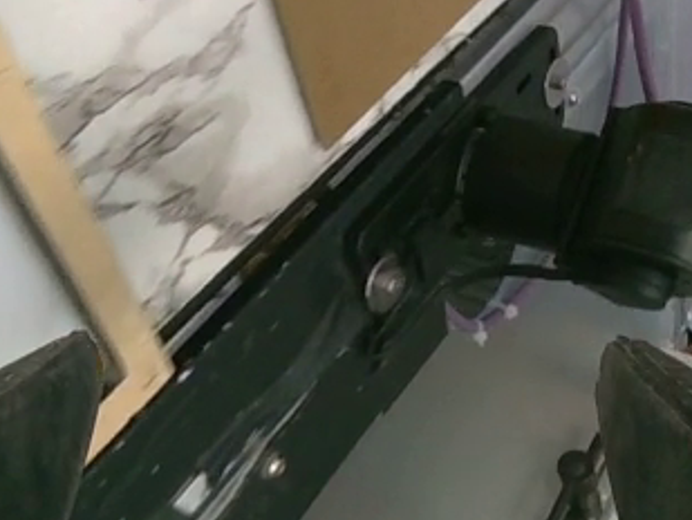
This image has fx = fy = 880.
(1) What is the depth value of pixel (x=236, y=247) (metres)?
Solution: I'd say 0.336 metres.
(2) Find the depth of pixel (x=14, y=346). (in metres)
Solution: It's roughly 0.266 metres from the lens.
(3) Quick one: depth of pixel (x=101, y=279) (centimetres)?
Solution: I'd estimate 26.4 centimetres.
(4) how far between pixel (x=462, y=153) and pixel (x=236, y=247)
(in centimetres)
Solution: My estimate is 14.7 centimetres.
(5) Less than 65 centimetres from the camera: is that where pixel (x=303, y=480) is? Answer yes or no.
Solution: yes
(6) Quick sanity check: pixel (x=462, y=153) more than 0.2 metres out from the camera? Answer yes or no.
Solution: yes
